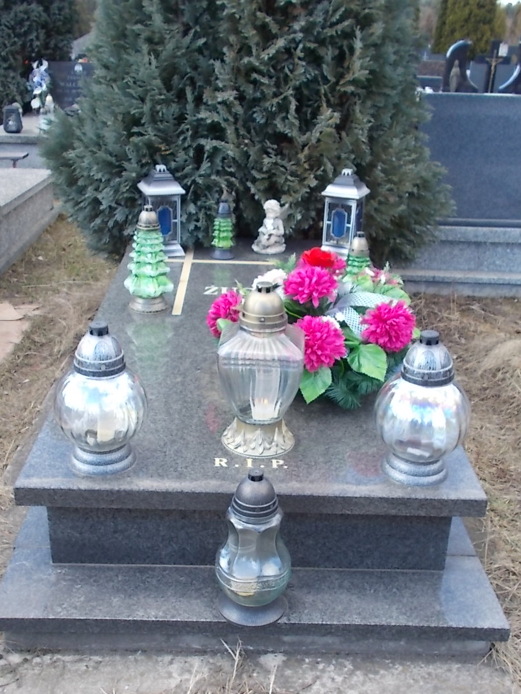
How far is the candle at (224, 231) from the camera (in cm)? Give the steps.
Opposite edges: (224, 194), (222, 260)
Physical size ≈ 27.4 cm
Size in pixels = sqrt((224 - 222)^2 + (260 - 194)^2) = 66 px
Focal length ≈ 780 px
Distance from the camera = focal length * physical size / size in pixels = 780 * 27.4 / 66 = 323.8 cm
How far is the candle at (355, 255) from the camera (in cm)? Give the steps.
Opposite edges: (360, 231), (354, 275)
Physical size ≈ 16.7 cm
Size in pixels = sqrt((360 - 354)^2 + (275 - 231)^2) = 44 px
Distance from the camera = focal length * physical size / size in pixels = 780 * 16.7 / 44 = 296.0 cm
